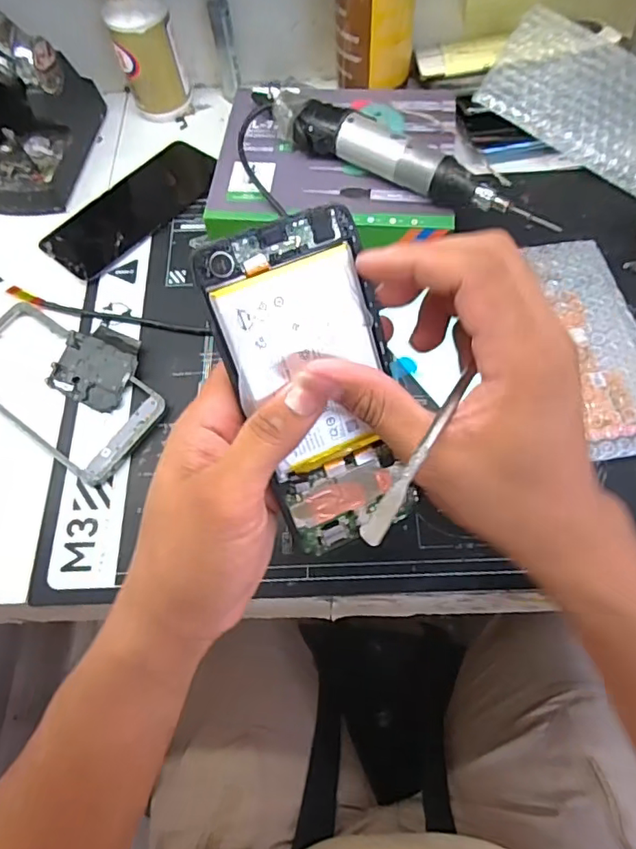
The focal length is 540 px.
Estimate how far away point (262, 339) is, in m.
0.246
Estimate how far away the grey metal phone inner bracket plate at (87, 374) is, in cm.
39.6
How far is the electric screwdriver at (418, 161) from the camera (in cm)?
39.8
